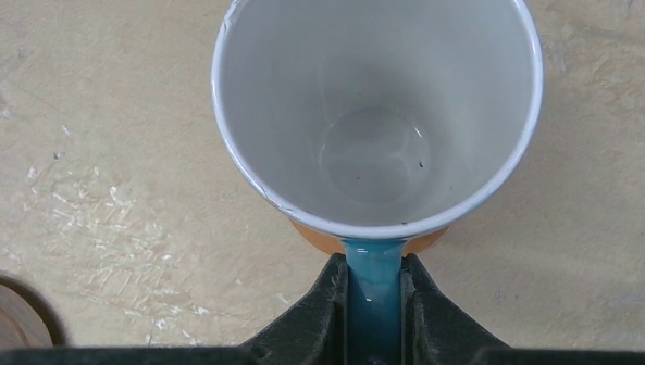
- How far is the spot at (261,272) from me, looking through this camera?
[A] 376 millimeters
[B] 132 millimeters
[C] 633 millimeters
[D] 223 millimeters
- [D]
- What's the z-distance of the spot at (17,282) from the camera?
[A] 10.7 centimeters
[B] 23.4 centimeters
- [B]
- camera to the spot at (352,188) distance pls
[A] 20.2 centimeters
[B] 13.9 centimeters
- [A]
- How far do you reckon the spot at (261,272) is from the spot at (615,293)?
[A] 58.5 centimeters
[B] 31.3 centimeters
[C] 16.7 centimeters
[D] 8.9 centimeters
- [C]
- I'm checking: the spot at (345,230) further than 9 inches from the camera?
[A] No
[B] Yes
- [A]
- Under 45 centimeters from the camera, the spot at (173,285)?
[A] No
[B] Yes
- [B]
